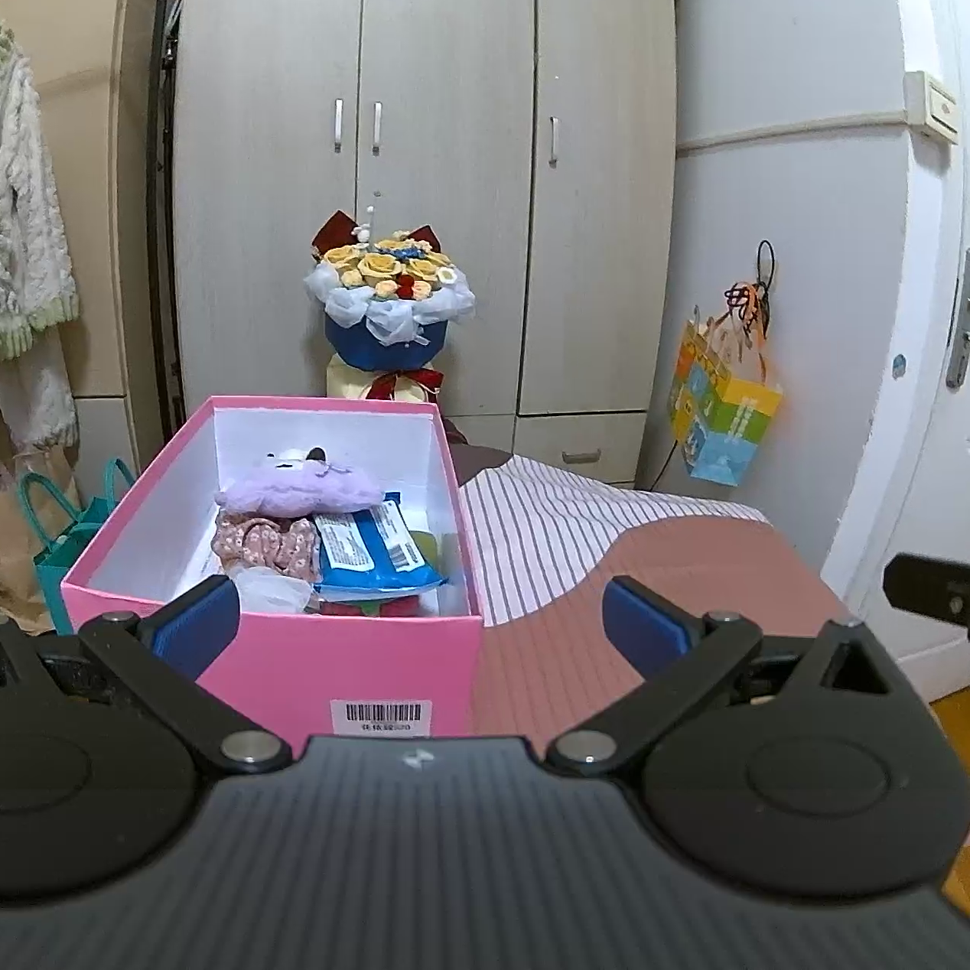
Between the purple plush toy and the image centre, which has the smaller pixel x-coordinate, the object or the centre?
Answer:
the object
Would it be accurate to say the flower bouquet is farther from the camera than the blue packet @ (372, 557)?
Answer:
yes
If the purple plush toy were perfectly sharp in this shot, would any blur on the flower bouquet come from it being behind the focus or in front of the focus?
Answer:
behind the focus
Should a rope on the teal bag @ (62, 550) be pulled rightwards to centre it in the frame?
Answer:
yes
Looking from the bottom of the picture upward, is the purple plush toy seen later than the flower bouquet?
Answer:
no
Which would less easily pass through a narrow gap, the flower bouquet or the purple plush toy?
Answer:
the flower bouquet
